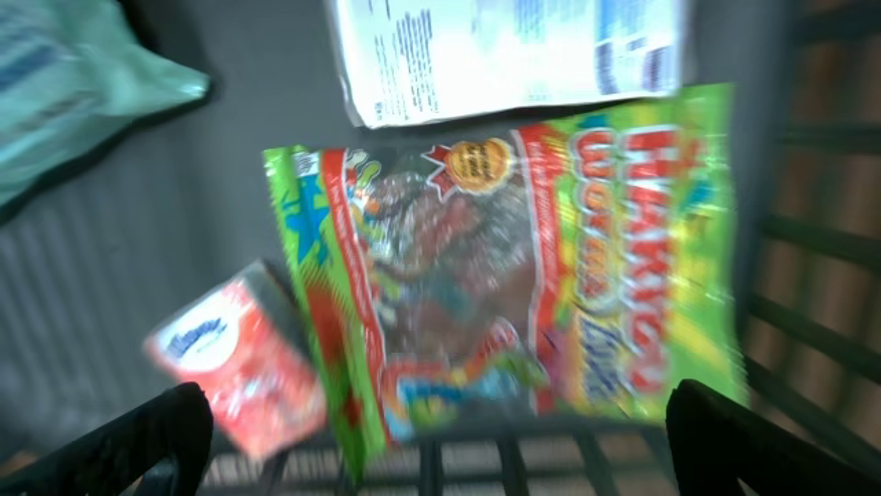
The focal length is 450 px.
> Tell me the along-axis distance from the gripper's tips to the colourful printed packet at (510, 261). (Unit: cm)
8.1
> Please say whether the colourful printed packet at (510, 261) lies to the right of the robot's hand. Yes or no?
Yes.
